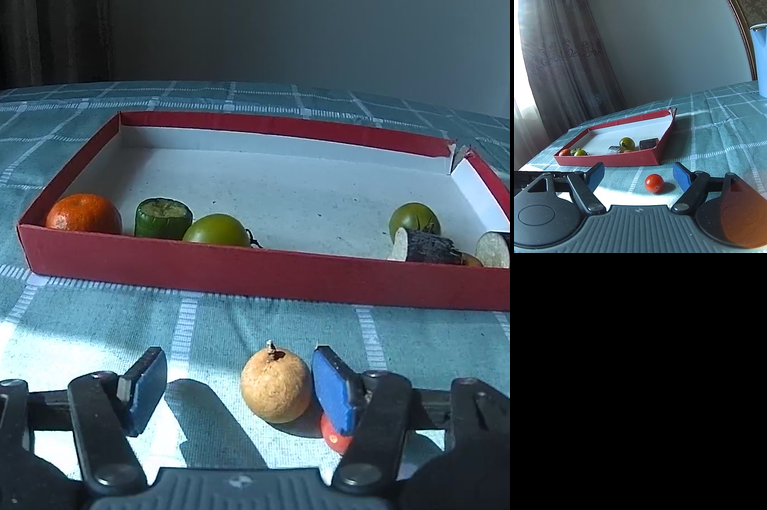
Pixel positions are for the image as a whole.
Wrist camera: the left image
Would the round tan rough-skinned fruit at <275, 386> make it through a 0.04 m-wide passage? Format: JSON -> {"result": true}
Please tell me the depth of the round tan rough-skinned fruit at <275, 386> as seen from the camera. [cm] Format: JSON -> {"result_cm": 14.6}
